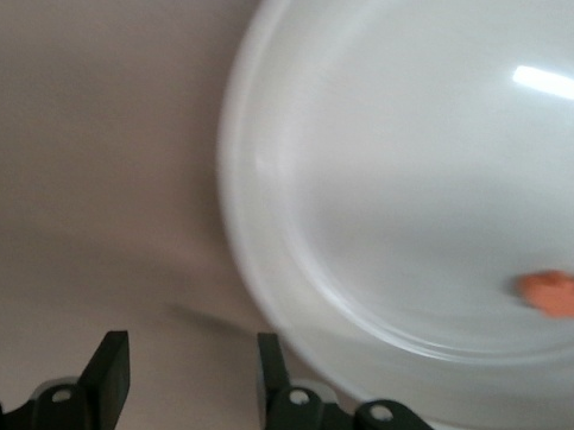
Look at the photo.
Q1. Which gripper-frame move puts the fingers right at the beige plate at x=399, y=143? I need it in centimeters.
A1. Right by 7.3 cm, up by 7.7 cm and forward by 0.8 cm

